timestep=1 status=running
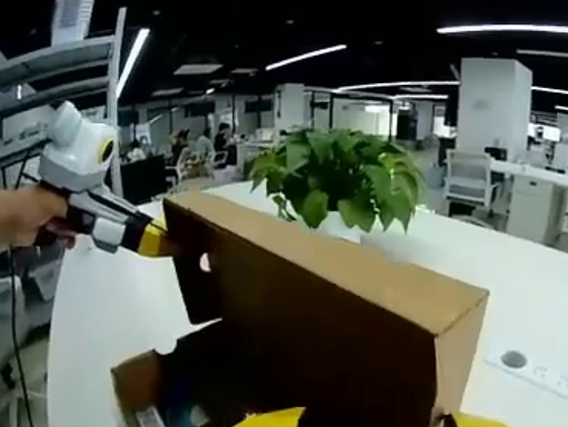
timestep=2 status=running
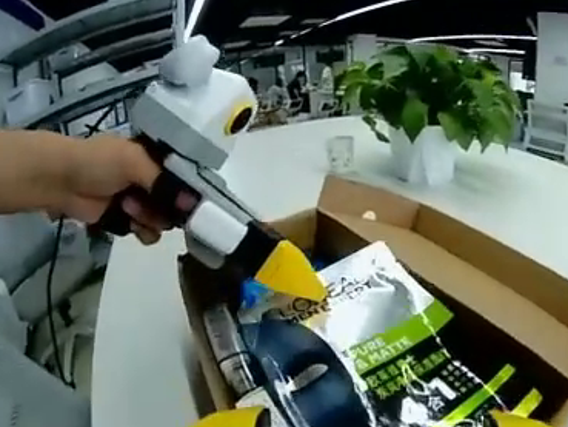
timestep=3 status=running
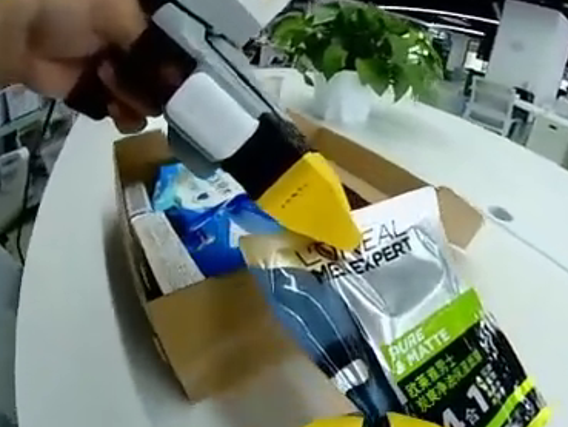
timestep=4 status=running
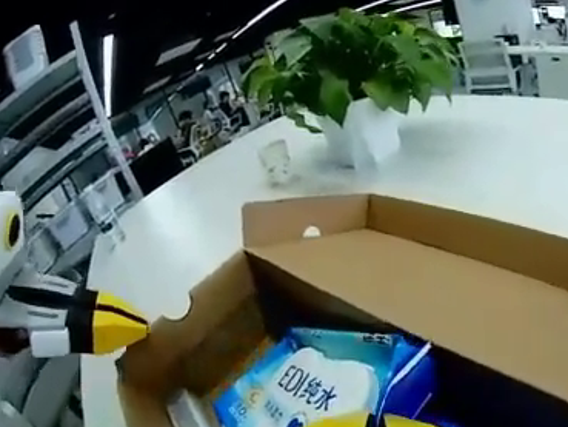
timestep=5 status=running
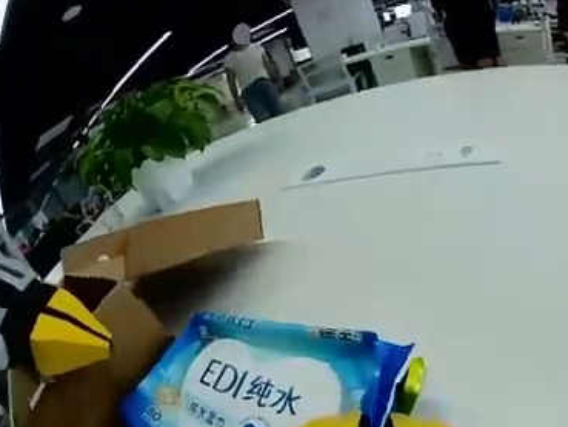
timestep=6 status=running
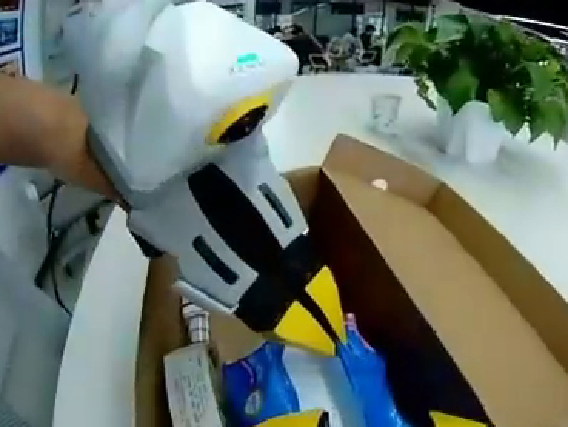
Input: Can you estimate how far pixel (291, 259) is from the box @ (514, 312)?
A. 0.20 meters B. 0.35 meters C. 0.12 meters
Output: A
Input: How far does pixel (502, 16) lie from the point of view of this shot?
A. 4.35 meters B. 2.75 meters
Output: A
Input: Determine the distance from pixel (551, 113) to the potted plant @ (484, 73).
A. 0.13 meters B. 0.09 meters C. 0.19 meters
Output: A
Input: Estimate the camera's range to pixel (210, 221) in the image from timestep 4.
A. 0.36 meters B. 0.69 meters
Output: B
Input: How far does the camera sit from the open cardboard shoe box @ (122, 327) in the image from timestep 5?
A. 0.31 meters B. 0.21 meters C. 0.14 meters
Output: B
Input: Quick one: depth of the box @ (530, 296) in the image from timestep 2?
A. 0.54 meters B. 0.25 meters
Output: B
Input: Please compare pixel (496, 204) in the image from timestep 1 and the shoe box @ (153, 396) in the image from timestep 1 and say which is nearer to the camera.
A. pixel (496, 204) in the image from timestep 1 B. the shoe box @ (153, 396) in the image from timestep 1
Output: B
